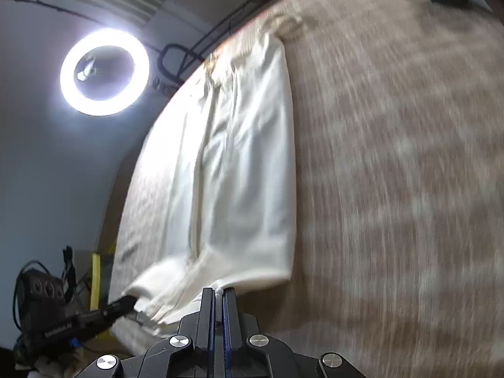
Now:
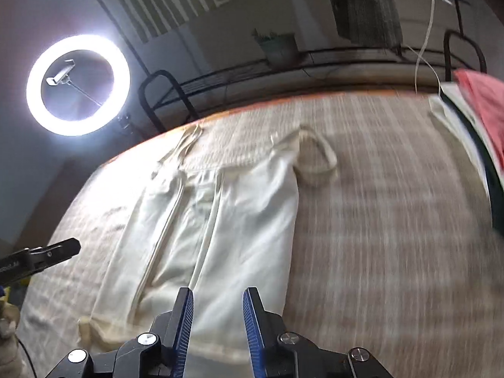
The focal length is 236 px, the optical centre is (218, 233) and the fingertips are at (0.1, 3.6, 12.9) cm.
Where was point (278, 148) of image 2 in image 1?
[263, 30]
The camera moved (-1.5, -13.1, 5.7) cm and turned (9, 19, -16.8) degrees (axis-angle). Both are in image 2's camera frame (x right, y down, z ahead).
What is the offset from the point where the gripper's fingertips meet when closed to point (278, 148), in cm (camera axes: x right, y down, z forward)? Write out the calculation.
Match in image 1: (263, 30)
Lens distortion: too large to triangulate
Depth by eye ≈ 25.2 cm
Right of the camera ≈ 6.9 cm
Down from the camera ≈ -9.8 cm
Offset = (right, down, depth) − fingertips = (6.9, -9.8, 25.2) − (0.1, 3.6, 12.9) = (6.8, -13.4, 12.3) cm
Is that point where the fingertips would close? no
